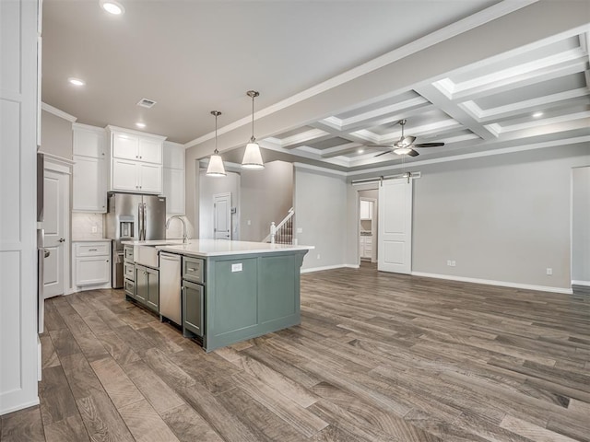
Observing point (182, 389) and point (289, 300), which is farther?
point (289, 300)

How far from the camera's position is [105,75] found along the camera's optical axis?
11.6ft

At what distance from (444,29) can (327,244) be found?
6.04 m

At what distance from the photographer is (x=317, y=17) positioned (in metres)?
2.51

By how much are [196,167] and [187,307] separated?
3.81m

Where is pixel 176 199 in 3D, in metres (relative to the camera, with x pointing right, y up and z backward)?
(-2.46, 0.45, -6.38)

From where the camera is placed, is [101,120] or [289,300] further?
[101,120]

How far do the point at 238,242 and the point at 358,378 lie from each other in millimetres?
2387

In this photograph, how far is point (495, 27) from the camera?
2.41 meters

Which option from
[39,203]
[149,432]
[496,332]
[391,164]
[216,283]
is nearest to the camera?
[149,432]

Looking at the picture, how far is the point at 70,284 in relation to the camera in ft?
16.6

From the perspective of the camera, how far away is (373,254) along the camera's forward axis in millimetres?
9898

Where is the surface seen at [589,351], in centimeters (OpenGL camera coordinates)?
(279, -123, -290)

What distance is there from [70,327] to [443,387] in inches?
149

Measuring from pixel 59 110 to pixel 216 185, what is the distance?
10.9 ft

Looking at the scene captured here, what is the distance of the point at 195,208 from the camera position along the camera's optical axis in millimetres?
6160

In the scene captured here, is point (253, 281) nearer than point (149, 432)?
No

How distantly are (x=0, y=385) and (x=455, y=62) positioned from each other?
399cm

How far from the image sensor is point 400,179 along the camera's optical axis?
24.9ft

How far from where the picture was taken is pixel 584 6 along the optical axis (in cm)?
204

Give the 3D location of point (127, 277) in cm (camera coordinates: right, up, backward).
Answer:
(-251, -85, -460)

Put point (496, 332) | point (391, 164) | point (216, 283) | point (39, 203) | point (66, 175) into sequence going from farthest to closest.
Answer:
1. point (391, 164)
2. point (66, 175)
3. point (496, 332)
4. point (216, 283)
5. point (39, 203)

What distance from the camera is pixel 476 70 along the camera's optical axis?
11.1 feet
